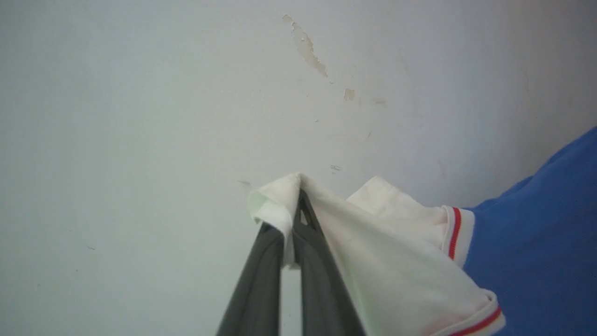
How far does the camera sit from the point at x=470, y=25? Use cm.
30.8 centimeters
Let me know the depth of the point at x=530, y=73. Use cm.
32.8 centimeters
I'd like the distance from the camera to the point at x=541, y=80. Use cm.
33.1 centimeters
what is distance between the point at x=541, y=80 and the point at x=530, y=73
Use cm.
2.4 centimeters
